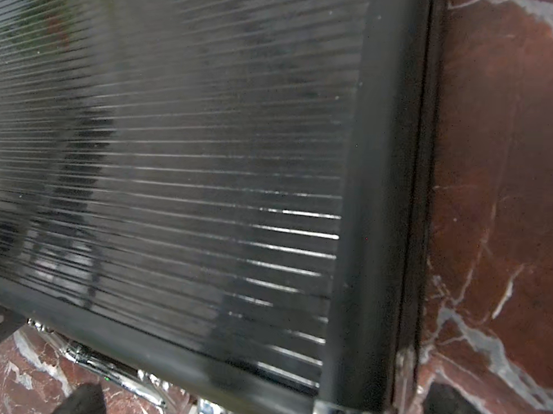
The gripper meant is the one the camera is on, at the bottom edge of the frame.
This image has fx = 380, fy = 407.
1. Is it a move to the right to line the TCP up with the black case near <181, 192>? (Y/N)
N
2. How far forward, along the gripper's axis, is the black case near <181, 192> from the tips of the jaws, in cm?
6
